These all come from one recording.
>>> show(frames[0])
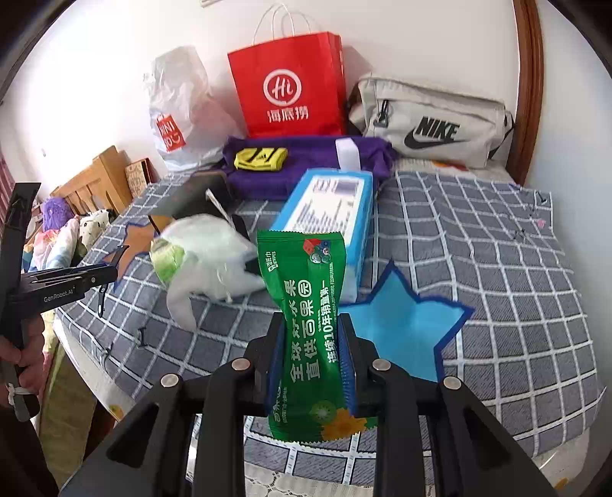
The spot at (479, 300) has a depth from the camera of 19.6 cm.
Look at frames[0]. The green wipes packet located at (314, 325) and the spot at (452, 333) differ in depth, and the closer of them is the green wipes packet located at (314, 325).
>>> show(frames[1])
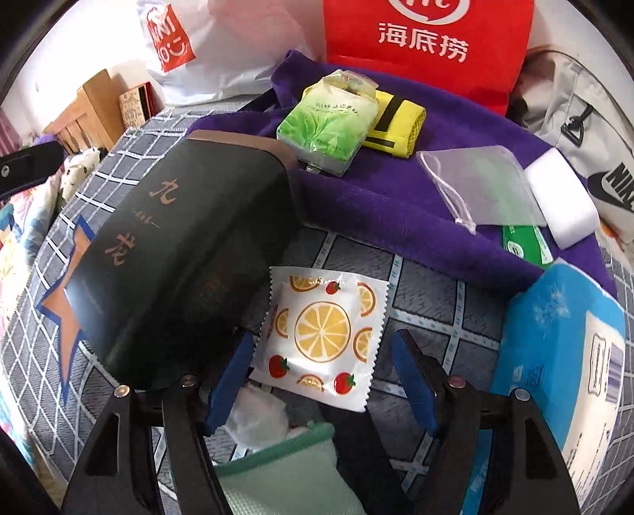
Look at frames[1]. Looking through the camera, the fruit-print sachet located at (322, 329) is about 11.4 cm away.
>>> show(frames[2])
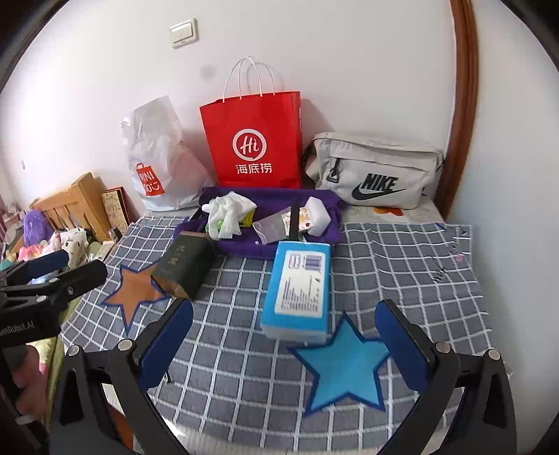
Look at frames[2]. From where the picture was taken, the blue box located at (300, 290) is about 30.1 cm away.
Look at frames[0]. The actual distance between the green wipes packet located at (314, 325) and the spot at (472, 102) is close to 52.6 cm.
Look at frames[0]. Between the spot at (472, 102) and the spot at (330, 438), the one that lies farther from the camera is the spot at (472, 102).
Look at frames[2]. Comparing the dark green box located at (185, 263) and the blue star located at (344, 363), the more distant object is the dark green box.
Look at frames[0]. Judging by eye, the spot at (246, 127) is 49.5 cm from the camera.
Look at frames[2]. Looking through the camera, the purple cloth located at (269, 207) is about 54.5 cm away.
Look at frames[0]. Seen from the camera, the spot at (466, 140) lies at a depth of 35.7 cm.
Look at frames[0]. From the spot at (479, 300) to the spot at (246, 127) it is 57.9 cm.
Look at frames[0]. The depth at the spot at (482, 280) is 21.3 cm.
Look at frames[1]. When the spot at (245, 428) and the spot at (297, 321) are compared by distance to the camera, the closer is the spot at (245, 428).
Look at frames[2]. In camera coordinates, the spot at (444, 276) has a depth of 34.7 cm.
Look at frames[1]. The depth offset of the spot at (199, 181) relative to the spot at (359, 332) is -2.4 cm.
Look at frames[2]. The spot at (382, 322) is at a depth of 10.1 cm.
